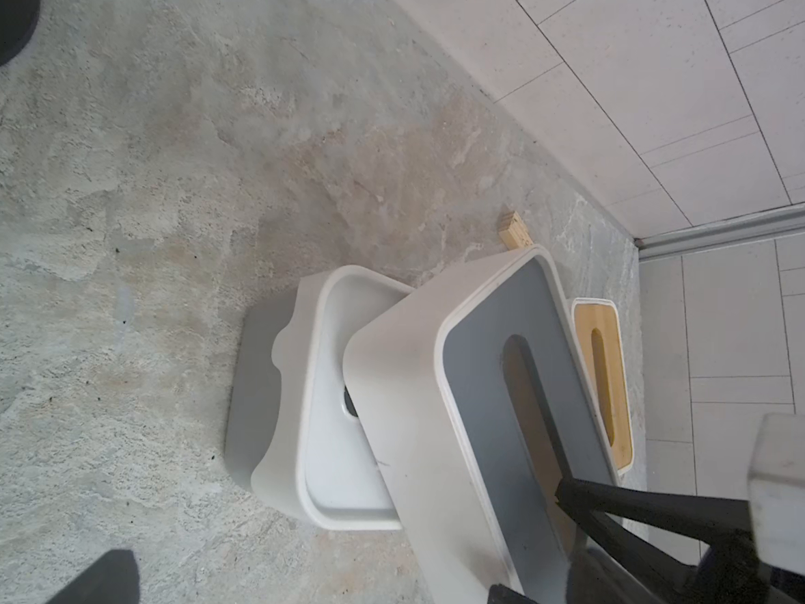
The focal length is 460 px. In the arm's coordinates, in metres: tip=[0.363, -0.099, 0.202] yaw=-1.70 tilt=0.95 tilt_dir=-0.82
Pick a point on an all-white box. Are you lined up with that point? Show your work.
All-white box: pixel (338, 399)
Going straight down, the gripper lands at: (112, 472)
Offset right in the image ≈ 0.078 m
Offset up in the image ≈ 0.032 m
Image right, in the arm's axes = (cos(yaw), sin(yaw)) = (cos(-1.70), sin(-1.70)) = (-0.129, -0.992)
Image up, in the arm's axes = (-sin(yaw), cos(yaw)) = (0.992, -0.129)
Move = offset right × image right + offset up × image up = 0.078 × (-0.129, -0.992) + 0.032 × (0.992, -0.129) = (0.022, -0.082) m
Goal = tip + move = (0.363, -0.099) + (0.022, -0.082) = (0.385, -0.181) m
Distance to move = √(0.022² + (-0.082)²) = 0.085 m
Lined up (within 0.02 m)? 0.085 ≥ 0.02, so no
